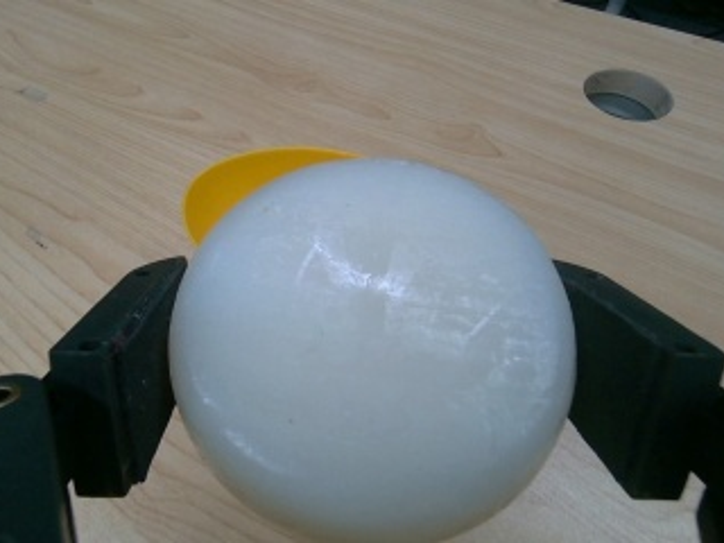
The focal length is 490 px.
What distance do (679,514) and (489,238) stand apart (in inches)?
6.20

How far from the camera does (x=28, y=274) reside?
219 mm

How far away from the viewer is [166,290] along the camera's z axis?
84mm

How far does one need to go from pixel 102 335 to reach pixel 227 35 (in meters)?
0.33

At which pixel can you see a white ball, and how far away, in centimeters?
(372, 349), 7.2 centimeters

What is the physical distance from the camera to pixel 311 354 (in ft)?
0.24

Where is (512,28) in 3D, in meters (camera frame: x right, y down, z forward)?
(0.103, -0.169, 0.350)

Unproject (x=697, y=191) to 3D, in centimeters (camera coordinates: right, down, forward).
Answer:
(17.2, -4.1, 26.7)

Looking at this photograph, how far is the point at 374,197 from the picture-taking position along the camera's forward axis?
0.08 metres

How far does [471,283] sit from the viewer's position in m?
0.08

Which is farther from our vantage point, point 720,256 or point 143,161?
point 143,161

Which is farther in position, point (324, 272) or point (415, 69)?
point (415, 69)

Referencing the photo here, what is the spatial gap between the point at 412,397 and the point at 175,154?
0.794 ft

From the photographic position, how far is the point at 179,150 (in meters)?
0.27

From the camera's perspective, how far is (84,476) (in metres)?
0.07

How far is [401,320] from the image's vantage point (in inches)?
2.91

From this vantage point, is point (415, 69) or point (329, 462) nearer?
point (329, 462)

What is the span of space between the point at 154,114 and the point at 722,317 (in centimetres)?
30.9
